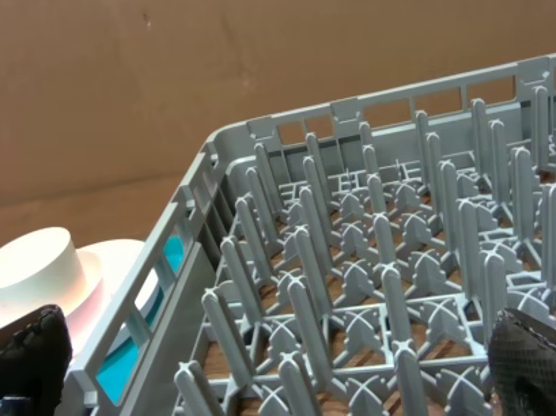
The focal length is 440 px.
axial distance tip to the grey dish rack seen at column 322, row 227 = 10.3 inches.
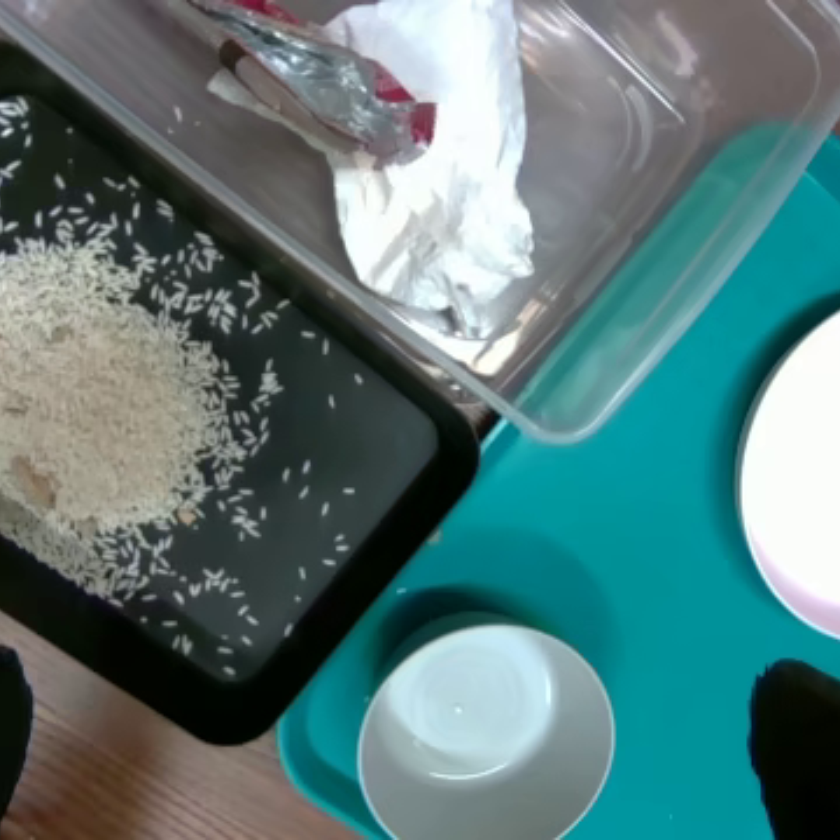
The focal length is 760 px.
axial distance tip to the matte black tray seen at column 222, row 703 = 7.9 inches.
